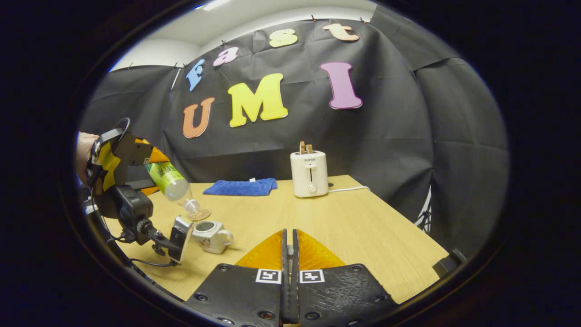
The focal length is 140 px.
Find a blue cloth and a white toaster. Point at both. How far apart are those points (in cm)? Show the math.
Blue cloth: at (224, 187), depth ≈ 64.7 cm
White toaster: at (309, 162), depth ≈ 46.9 cm
Difference in the image plane ≈ 40.7 cm
Depth difference = 64.7 − 46.9 = 17.8 cm
Total distance = √(difference in the image plane² + depth difference²) = √(40.7² + 17.8²) = 44.4 cm
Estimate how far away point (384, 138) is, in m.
0.57
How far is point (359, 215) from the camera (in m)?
0.32
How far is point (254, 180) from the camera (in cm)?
77.9
